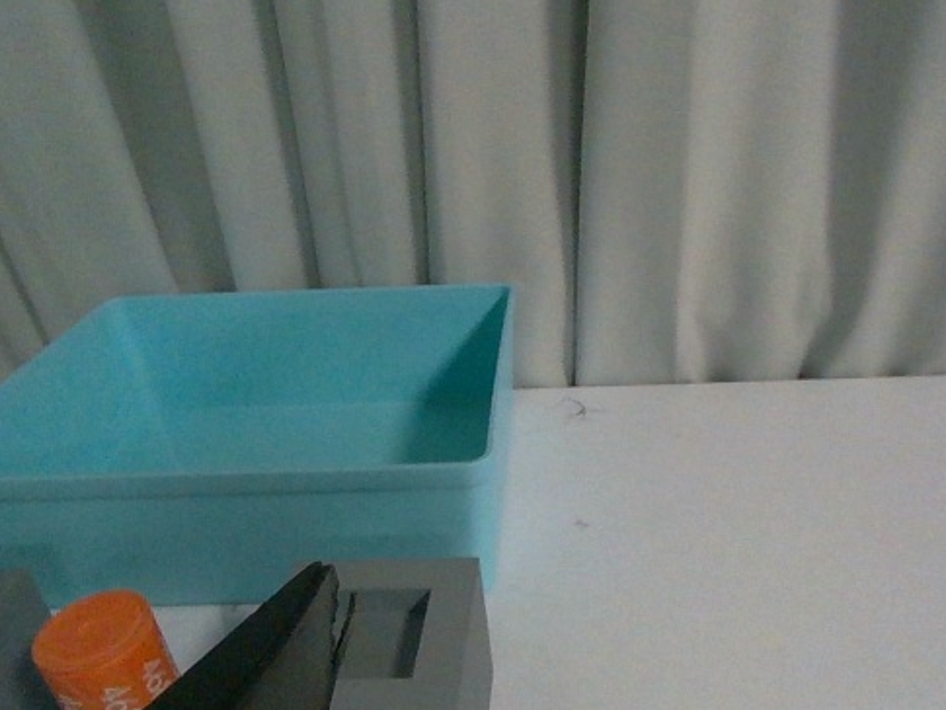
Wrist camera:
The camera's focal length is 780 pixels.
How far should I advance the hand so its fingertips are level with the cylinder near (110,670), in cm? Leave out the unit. 13.9
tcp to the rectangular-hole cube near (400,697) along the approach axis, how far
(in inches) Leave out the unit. 4.8
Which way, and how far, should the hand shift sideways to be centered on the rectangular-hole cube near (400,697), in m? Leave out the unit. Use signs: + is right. -0.068
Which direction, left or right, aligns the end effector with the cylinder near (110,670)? left
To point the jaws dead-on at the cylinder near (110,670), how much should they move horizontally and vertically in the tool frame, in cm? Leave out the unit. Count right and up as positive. (-19.1, -18.5)
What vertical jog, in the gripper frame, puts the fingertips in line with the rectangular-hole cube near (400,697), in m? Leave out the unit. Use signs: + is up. -0.179
